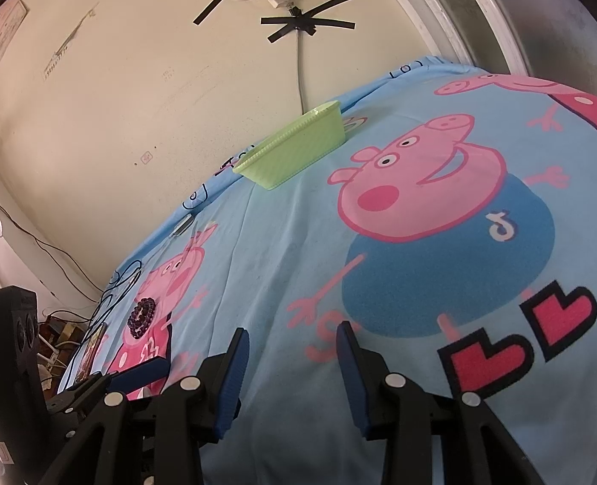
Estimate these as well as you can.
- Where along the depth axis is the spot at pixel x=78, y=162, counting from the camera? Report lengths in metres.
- Around 0.544 m.
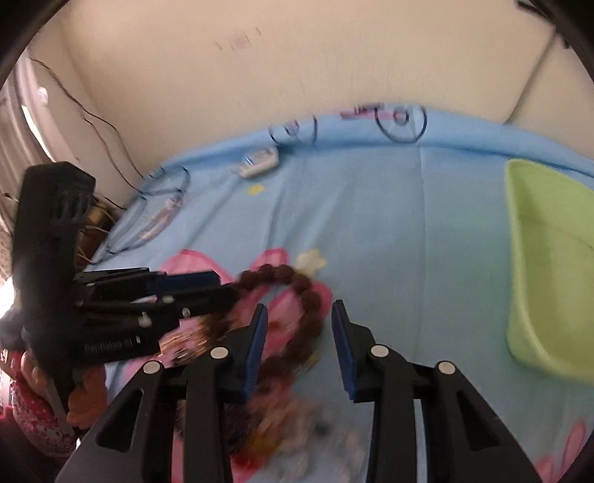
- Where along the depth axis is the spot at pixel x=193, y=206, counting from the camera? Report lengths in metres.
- Around 0.329 m.
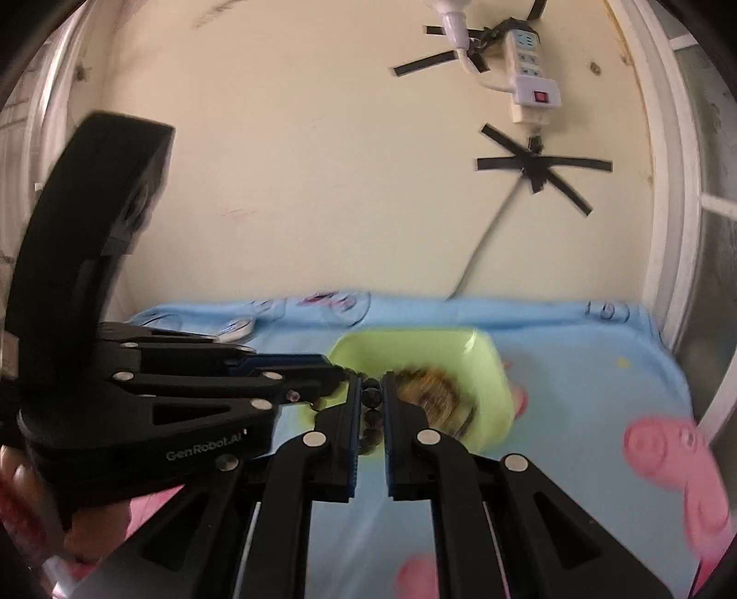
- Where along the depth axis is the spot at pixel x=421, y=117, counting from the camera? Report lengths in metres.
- Around 0.334 m.
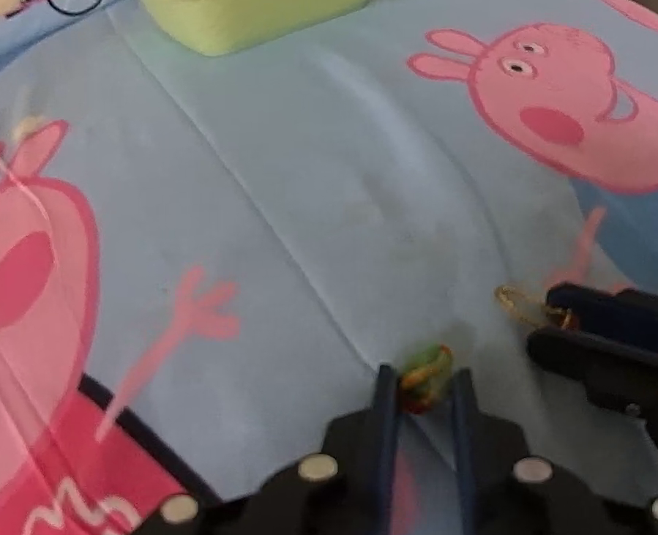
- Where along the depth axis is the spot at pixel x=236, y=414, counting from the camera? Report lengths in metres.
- Around 0.125 m.
